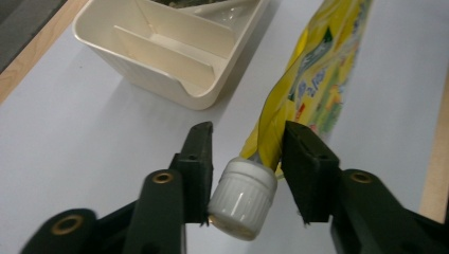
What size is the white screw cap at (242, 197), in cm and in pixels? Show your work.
Actual span ≈ 2.8 cm
Endpoints: (226, 233), (258, 164)
Apparent span = √((258 − 226)² + (233 − 164)²) = 76 px
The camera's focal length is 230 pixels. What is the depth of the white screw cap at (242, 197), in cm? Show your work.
Distance from the camera = focal length × actual span / apparent span = 230 × 2.8 / 76 = 8.5 cm
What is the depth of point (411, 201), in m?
0.23
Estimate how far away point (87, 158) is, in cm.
26.6
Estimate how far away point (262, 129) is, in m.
0.09
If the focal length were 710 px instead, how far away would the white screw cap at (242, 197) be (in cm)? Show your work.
Distance from the camera = focal length × actual span / apparent span = 710 × 2.8 / 76 = 26.2 cm
